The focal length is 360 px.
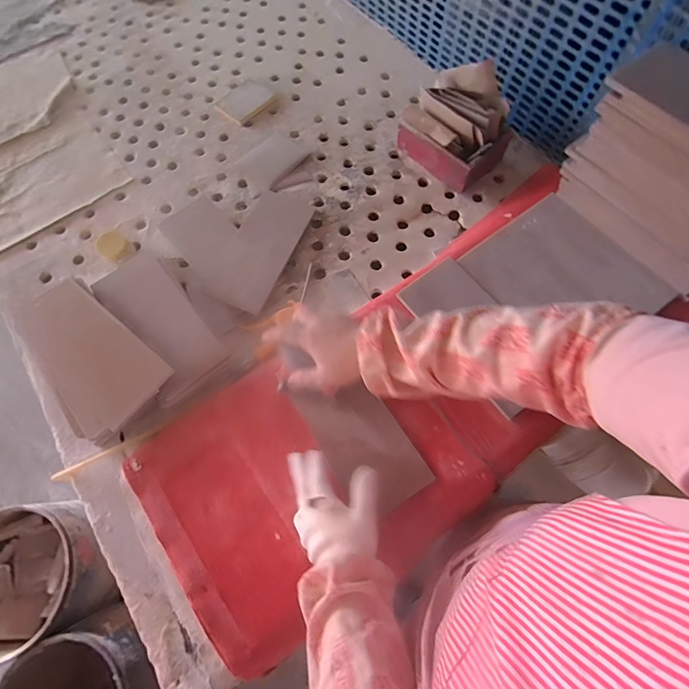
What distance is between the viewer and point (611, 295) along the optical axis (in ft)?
1.903

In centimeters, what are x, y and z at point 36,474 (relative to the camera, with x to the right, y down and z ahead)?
(-117.3, 49.7, 136.7)

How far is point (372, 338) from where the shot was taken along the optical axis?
39.5 cm

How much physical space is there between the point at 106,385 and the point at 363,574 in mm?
475

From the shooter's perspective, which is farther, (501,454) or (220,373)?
(220,373)

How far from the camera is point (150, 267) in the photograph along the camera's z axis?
656 millimetres

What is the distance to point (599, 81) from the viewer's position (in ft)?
2.009

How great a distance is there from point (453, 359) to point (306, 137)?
0.713 metres

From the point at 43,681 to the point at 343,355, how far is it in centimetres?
129.3

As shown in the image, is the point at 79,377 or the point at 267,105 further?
the point at 267,105

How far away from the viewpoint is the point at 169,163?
32.73 inches

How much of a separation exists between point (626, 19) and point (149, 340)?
2.923 feet

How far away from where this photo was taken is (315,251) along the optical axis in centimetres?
73.3

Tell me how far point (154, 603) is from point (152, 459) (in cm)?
21.1

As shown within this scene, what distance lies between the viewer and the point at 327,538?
1.422 feet

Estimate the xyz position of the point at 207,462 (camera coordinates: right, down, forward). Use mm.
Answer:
(-214, 183, 559)

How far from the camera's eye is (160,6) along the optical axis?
1.021m

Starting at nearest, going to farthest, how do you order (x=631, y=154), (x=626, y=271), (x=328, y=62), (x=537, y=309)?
1. (x=537, y=309)
2. (x=631, y=154)
3. (x=626, y=271)
4. (x=328, y=62)

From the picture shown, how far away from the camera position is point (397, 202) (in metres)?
0.770

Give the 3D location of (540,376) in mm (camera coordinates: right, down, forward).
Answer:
(170, 28, 310)

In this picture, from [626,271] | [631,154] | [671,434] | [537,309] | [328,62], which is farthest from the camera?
[328,62]

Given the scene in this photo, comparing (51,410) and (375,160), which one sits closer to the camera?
(51,410)

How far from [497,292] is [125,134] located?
0.935 metres
